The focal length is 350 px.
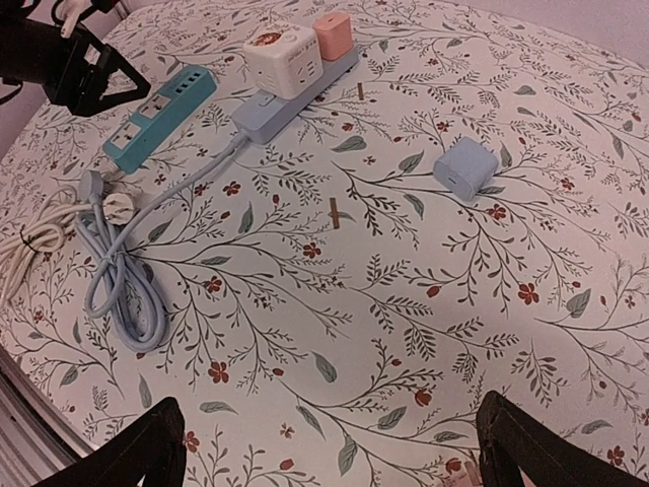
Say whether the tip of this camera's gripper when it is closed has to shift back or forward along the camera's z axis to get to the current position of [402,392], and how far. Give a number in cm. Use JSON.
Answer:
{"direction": "forward", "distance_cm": 13.1}

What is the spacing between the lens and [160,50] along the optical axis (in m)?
0.481

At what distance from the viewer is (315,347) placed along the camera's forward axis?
0.810 feet

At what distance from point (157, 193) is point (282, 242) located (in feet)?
0.517

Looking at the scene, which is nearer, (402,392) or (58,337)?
(402,392)

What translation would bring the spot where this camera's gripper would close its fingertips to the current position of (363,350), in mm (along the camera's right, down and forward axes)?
(26, 26, 148)

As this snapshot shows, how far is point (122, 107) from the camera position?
422 mm

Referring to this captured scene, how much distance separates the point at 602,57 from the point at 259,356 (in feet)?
2.001

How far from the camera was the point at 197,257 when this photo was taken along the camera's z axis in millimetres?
293

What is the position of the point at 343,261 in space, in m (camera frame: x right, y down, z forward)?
(0.014, 0.016, 0.274)

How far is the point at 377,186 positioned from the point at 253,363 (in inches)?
7.14

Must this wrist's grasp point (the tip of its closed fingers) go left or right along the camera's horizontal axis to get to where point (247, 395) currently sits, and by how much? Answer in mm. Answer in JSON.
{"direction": "left", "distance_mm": 60}

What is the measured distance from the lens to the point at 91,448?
22.4 centimetres

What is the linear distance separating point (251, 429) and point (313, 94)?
32.7cm

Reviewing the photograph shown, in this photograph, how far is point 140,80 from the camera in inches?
11.05

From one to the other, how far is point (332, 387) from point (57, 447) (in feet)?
0.940

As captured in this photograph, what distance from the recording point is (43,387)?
25.3 cm

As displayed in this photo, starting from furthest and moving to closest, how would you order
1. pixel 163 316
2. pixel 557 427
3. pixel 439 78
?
pixel 439 78 → pixel 163 316 → pixel 557 427

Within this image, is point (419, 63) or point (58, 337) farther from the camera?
point (419, 63)

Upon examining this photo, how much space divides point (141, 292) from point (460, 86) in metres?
0.387

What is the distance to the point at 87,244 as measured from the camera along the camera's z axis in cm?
28.1

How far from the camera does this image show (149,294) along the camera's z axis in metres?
0.269

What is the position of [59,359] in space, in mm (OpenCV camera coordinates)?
(-271, 120, 265)

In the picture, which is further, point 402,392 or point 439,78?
point 439,78

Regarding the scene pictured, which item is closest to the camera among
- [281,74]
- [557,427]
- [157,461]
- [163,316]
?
[157,461]

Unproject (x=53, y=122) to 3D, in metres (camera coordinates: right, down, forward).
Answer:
(-0.484, -0.211, 0.456)

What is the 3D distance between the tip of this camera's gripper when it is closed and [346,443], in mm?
150
